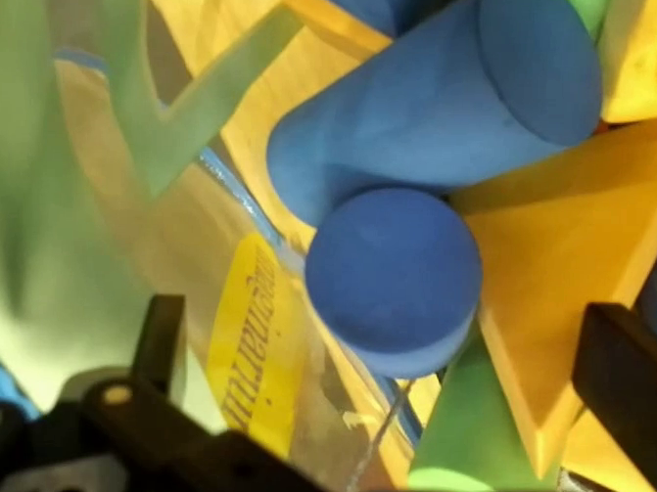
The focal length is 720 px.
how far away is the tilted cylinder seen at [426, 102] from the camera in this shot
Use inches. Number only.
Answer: 6.2
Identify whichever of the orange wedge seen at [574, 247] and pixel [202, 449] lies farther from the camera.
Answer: orange wedge seen at [574, 247]
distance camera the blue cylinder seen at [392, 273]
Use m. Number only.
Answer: 0.174
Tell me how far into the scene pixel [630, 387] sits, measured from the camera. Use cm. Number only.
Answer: 14.5
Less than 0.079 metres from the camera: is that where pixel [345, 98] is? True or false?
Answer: False.
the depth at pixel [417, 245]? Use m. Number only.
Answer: 0.174
